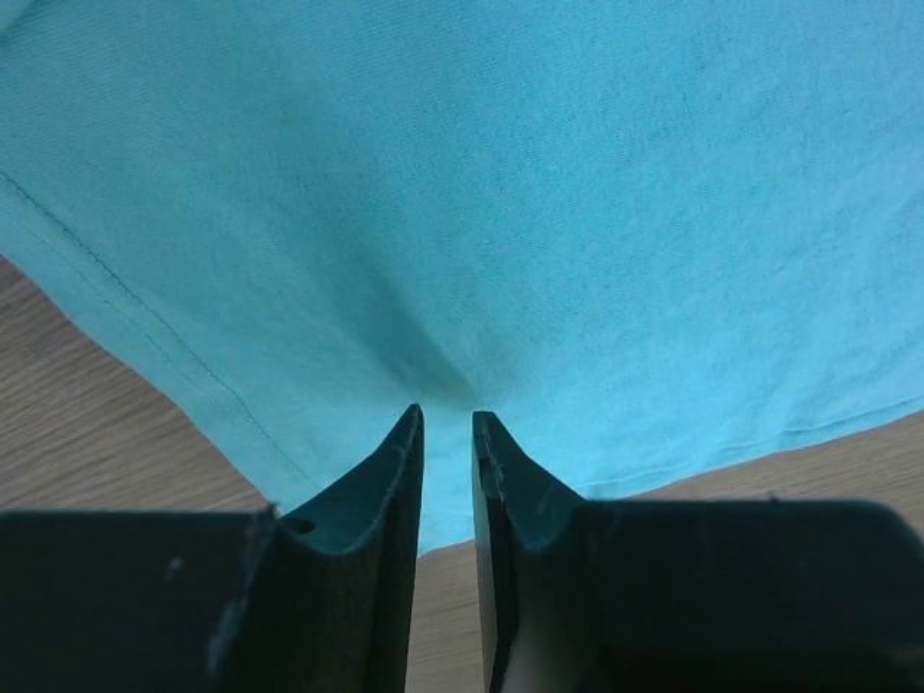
1. How far laterally do the gripper fingers have to travel to be aligned with the turquoise cloth at (624, 227) in inches?
right by 1.5 inches
2. How far to go forward till I'm level with the turquoise cloth at (624, 227) in inches?
0.7 inches
